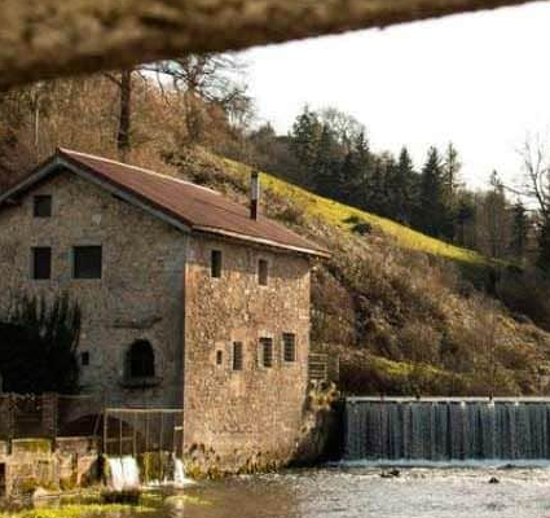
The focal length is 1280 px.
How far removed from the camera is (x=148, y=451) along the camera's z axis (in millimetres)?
26009

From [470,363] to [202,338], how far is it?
22998mm

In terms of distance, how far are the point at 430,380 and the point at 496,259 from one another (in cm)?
2403

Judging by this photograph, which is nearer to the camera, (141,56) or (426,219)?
(141,56)

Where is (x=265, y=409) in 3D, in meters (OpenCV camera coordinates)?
(-0.22, 3.69, 31.25)

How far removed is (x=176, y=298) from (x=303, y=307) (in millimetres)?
6879

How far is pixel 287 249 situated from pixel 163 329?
598 centimetres

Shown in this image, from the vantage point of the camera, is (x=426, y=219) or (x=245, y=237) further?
(x=426, y=219)

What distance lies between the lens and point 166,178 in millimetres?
35076

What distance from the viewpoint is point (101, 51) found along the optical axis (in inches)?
134

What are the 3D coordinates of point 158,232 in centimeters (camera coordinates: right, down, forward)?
(-256, -58, 2845)

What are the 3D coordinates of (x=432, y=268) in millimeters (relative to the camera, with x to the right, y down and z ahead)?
(7336, 451, 59407)

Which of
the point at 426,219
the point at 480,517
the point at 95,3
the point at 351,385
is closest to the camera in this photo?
the point at 95,3

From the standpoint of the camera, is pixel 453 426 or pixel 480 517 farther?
pixel 453 426

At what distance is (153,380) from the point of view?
92.1 ft

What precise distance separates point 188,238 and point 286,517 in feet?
29.4

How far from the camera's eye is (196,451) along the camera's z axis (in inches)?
1097

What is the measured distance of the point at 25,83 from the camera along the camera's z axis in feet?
12.4

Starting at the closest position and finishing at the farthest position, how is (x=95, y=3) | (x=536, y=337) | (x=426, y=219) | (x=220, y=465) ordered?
1. (x=95, y=3)
2. (x=220, y=465)
3. (x=536, y=337)
4. (x=426, y=219)

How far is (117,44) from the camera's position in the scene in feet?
11.0

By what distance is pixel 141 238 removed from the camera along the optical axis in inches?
1126

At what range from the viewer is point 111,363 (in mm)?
28638

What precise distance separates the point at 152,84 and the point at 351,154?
27.6 meters
